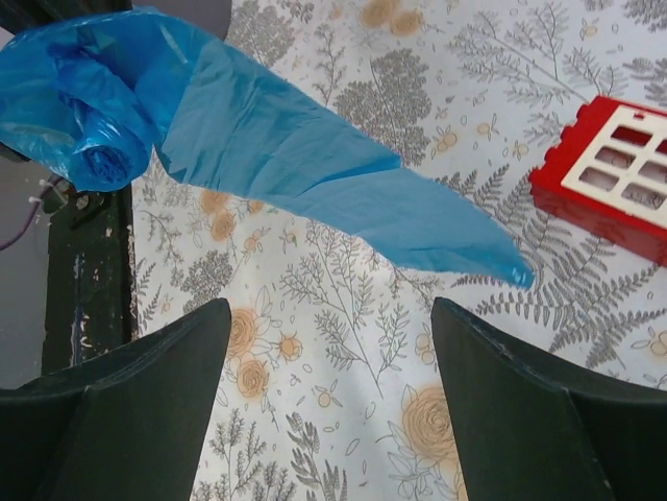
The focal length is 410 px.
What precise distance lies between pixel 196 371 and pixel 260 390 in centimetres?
19.8

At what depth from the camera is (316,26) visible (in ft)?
1.406

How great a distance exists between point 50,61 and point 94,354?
353mm

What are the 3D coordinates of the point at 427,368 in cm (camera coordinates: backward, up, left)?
(-25.1, -7.0, -5.8)

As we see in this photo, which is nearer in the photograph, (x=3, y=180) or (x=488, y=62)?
(x=488, y=62)

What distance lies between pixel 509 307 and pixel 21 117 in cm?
24.6

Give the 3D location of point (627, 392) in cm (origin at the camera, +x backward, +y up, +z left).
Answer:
(-7.1, -2.4, -5.1)

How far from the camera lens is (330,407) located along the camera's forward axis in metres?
0.271

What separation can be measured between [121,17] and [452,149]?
0.235m

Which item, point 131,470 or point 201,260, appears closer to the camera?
point 131,470

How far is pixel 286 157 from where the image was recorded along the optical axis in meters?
0.141

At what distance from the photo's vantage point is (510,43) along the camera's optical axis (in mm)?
309

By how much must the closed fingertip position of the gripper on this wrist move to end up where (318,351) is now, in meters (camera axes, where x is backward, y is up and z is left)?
(-0.141, -0.049, 0.010)

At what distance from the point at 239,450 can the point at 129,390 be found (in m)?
0.242

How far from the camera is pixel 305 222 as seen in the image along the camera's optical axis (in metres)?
0.338

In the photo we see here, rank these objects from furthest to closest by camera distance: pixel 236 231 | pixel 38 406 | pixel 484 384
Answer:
pixel 236 231
pixel 484 384
pixel 38 406

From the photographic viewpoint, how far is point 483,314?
248mm

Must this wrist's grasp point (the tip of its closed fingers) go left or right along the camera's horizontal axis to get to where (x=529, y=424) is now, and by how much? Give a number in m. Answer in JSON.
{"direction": "right", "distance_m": 0.038}

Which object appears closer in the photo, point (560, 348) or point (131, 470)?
point (131, 470)

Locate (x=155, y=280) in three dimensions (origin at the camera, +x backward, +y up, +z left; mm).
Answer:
(-401, -25, 175)

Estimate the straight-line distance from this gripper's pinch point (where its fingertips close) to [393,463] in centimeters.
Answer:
14.3

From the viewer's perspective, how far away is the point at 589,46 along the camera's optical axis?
0.278 meters

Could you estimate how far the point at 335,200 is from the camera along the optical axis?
5.76 inches

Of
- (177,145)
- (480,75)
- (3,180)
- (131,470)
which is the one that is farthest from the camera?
(3,180)

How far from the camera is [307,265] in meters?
0.322

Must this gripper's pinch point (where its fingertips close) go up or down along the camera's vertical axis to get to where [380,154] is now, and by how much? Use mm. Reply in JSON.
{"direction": "up", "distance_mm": 53}
